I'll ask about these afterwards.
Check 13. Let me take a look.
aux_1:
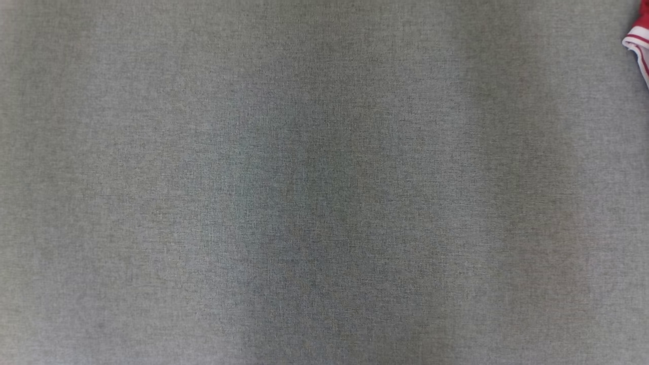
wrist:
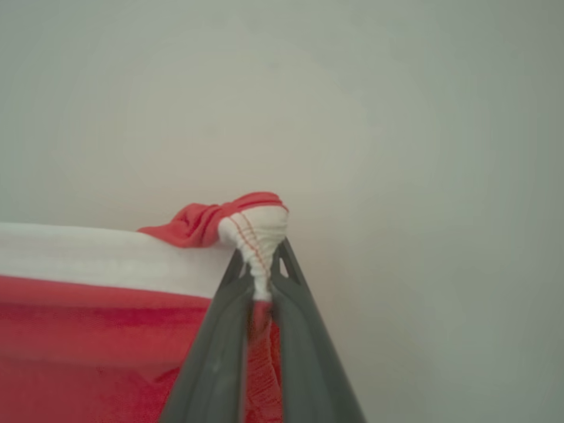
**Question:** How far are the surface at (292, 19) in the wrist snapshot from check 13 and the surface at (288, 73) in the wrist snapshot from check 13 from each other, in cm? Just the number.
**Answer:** 4.1

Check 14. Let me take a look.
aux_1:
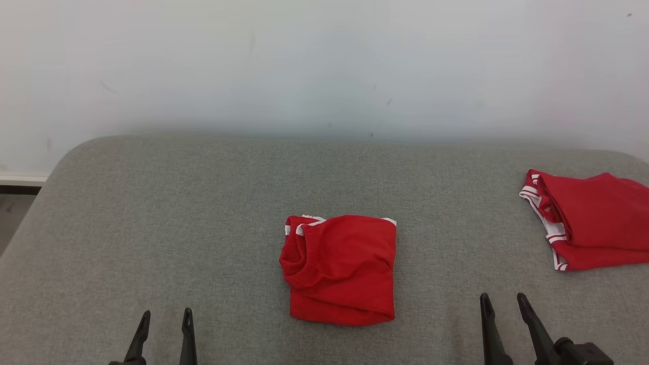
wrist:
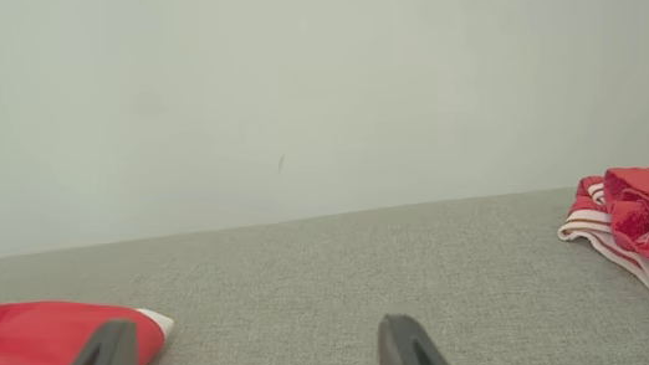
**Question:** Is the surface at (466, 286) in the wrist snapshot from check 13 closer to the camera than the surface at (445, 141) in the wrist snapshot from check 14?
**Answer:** yes

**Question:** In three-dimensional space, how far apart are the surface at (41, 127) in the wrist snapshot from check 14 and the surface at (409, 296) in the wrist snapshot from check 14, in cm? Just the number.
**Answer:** 47.6

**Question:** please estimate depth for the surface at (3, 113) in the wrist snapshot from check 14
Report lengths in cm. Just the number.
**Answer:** 63.3

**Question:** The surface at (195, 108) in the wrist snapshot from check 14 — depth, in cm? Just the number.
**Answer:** 61.9

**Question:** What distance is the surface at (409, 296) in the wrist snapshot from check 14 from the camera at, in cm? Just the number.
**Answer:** 32.1

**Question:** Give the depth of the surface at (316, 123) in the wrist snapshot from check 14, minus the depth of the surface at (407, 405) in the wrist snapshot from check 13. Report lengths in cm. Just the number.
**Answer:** 34.8

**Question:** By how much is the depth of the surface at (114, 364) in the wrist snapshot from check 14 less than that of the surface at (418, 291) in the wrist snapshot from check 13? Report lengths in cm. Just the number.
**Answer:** 16.0

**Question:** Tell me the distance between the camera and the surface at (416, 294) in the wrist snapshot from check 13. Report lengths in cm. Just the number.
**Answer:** 25.2

